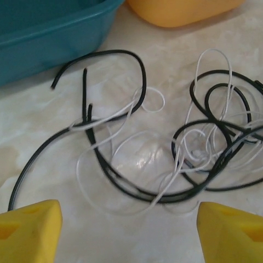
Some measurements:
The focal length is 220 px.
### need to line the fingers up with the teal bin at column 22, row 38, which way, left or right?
left

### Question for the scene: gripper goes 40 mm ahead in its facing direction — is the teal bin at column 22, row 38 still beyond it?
yes

